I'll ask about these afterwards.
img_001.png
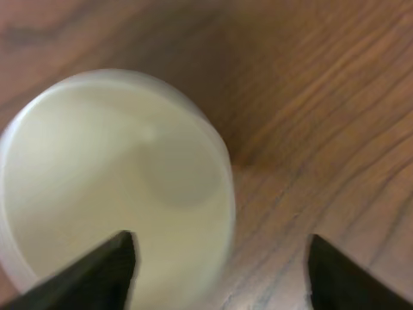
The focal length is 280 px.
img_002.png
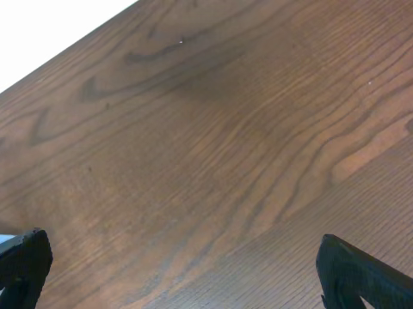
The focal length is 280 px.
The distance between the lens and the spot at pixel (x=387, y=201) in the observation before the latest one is 146 millimetres.
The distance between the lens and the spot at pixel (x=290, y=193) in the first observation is 156 millimetres.
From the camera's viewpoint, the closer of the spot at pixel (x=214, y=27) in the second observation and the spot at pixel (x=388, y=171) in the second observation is the spot at pixel (x=388, y=171) in the second observation.
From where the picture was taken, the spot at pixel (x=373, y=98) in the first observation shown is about 149 millimetres away.
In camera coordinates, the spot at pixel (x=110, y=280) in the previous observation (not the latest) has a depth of 77 millimetres.
